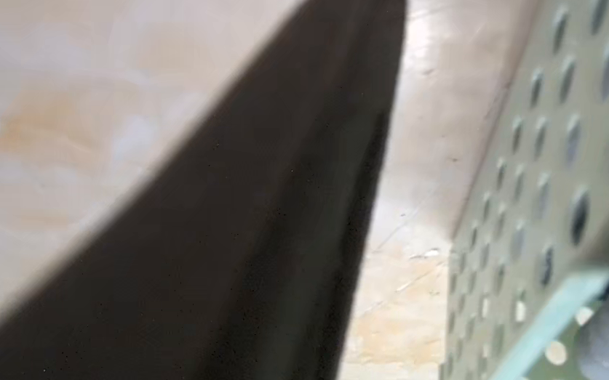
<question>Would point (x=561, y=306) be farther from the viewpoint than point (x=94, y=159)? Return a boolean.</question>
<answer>False</answer>
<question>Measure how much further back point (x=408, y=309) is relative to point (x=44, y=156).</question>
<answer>35 mm.</answer>
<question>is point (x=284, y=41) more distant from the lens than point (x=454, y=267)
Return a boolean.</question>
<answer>False</answer>
